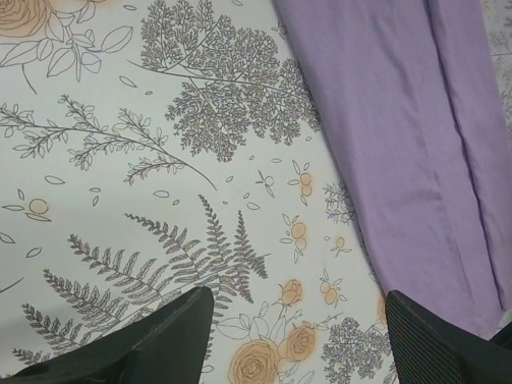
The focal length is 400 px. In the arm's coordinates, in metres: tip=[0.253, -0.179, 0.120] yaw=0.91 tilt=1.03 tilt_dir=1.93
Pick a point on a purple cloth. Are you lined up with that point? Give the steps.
Purple cloth: at (399, 70)
Where the gripper would land if lowered straight down: (178, 271)
Error right in the picture ≈ 0.192 m
Error up in the picture ≈ 0.157 m
Picture right, in the arm's axes = (cos(yaw), sin(yaw)) = (cos(0.91), sin(0.91)) = (0.614, 0.790)
Picture up, in the arm's axes = (-sin(yaw), cos(yaw)) = (-0.790, 0.614)
Move = error right × picture right + error up × picture up = 0.192 × (0.614, 0.790) + 0.157 × (-0.790, 0.614) = (-0.006, 0.248) m
Target = tip + move = (0.253, -0.179) + (-0.006, 0.248) = (0.247, 0.069) m
Length of the move = √((-0.006)² + 0.248²) = 0.248 m
Lined up (within 0.02 m)? 0.248 ≥ 0.02, so no
